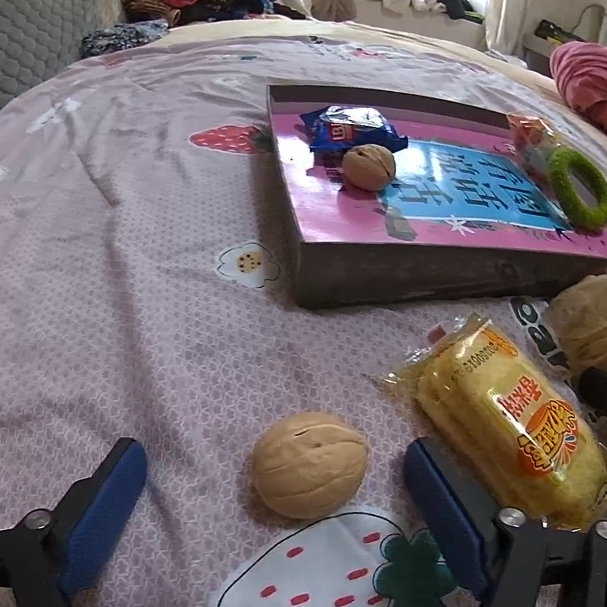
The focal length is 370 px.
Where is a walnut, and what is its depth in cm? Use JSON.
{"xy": [310, 464], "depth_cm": 9.4}
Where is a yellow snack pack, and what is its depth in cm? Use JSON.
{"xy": [510, 419], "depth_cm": 9.8}
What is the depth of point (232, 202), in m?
0.205
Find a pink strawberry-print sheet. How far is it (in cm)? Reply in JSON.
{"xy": [76, 291], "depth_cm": 15.5}
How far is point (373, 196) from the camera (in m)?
0.212
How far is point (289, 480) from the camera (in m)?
0.093
